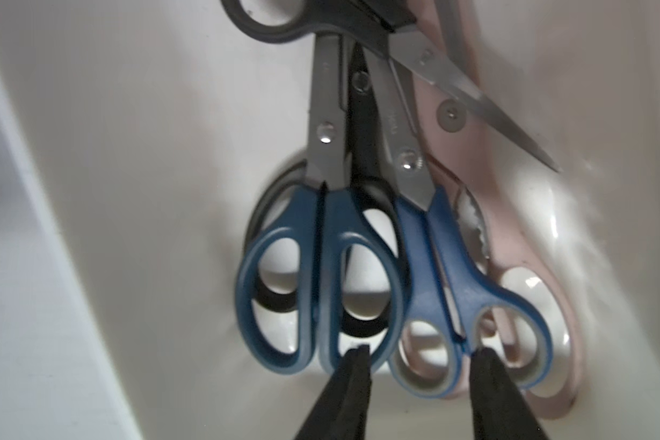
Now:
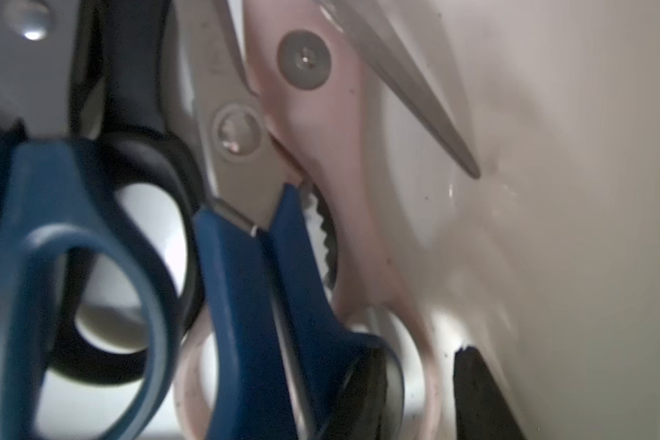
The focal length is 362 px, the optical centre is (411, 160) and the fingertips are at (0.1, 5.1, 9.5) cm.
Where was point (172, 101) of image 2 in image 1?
[382, 159]
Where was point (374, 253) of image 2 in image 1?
[511, 229]
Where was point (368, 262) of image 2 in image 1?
[509, 236]
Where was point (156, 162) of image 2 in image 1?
[378, 194]
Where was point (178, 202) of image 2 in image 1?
[390, 216]
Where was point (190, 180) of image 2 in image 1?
[393, 200]
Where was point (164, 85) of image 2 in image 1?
[378, 152]
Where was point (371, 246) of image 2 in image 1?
[509, 225]
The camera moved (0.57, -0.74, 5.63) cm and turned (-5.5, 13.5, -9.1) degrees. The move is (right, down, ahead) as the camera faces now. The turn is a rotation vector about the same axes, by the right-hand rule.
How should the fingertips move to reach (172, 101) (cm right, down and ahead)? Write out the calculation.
Same point in image 1: (382, 159)
Lens distortion: small
With the camera's turn undone = (382, 159) rotated by (5.5, -13.5, 9.1) degrees = (296, 111)
Disparity in x = 296 - 172 = 124 px
Pixels from centre = 296 - 411 = -115 px
Depth = (focal length × move right - pixels from centre × move ahead) / disparity = (362 × 0.57 - (-115) × 5.63) / 124 = (206.34 - (-647.45)) / 124 = 853.79 / 124 = 6.9 cm
Right of the camera = (x - centre x) × depth / focal length = (172 - 411) × 6.9 / 362 = -4.6 cm
Down from the camera = (y - centre y) × depth / focal length = (101 - 160) × 6.9 / 362 = -1.1 cm
Offset = (right, down, depth) - fingertips = (-4.6, -1.1, 6.9) - (0.1, 5.1, 9.5) = (-4.7, -6.2, -2.6) cm
Is that point where the fingertips would close? no
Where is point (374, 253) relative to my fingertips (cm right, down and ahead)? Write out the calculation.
Same point in image 1: (511, 229)
Lens distortion: small
With the camera's turn undone = (511, 229) rotated by (5.5, -13.5, 9.1) degrees = (414, 199)
Disparity in y = 199 - 253 = -54 px
Pixels from centre = 199 - 160 = 39 px
Depth = (focal length × move down - pixels from centre × move ahead) / disparity = (362 × (-0.74) - 39 × 5.63) / (-54) = (-267.88 - 219.57) / (-54) = -487.45 / (-54) = 9.0 cm
Right of the camera = (x - centre x) × depth / focal length = (374 - 411) × 9.0 / 362 = -0.9 cm
Down from the camera = (y - centre y) × depth / focal length = (253 - 160) × 9.0 / 362 = 2.3 cm
Offset = (right, down, depth) - fingertips = (-0.9, 2.3, 9.0) - (0.1, 5.1, 9.5) = (-1.0, -2.8, -0.5) cm
Is that point where the fingertips would close? no
